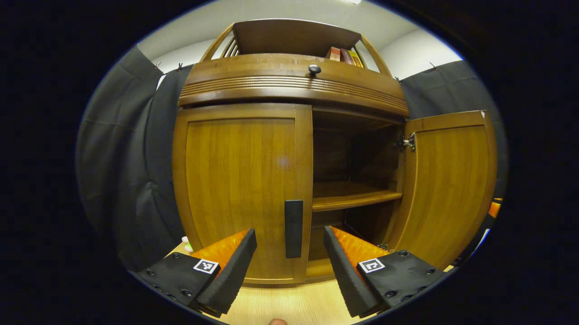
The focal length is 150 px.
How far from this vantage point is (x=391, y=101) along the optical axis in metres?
0.273

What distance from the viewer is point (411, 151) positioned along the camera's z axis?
0.896 feet

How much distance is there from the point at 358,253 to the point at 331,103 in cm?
28.7

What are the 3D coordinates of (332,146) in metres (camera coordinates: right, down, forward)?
(0.192, -0.092, 0.610)

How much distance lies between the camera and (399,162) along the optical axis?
0.327 m

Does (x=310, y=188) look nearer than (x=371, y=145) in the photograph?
Yes

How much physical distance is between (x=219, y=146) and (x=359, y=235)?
628mm

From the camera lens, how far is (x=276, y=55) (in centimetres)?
24.6

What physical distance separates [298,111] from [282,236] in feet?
0.926

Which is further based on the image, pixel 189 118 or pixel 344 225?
pixel 344 225

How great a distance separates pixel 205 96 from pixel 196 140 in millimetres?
102

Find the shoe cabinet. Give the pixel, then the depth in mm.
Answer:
(294, 85), 246 mm

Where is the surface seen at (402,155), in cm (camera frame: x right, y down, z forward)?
(31.6, -3.0, 31.3)

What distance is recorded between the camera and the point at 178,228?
65.9 cm

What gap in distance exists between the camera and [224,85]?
0.750 ft

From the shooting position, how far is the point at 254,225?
0.253m

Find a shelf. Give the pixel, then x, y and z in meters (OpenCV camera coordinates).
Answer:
(353,198), at (0.152, 0.093, 0.312)

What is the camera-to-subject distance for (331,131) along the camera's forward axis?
0.594 m

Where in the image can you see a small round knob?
[314, 69]
